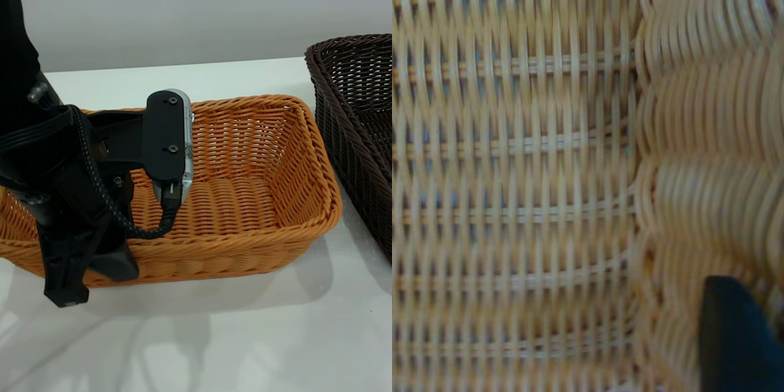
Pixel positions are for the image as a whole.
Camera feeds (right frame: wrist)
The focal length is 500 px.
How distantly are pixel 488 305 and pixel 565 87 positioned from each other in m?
0.087

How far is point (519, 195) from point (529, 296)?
0.038 meters

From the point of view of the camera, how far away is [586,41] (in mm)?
179

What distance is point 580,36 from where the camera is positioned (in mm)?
180

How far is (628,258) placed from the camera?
185mm

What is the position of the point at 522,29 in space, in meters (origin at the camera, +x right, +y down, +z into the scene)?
(-0.024, -0.061, 0.184)

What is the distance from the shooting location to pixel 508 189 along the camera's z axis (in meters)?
0.187

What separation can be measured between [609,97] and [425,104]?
0.069 m

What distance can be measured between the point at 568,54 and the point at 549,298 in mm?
90

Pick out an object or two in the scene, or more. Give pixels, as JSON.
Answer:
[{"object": "woven wall", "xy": [480, 204]}]

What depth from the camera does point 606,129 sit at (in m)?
0.183

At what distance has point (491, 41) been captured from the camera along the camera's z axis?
0.606 ft

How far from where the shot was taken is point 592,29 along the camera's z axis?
179 mm

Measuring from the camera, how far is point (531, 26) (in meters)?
0.184

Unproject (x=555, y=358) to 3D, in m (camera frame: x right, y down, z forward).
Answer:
(-0.012, 0.061, 0.189)
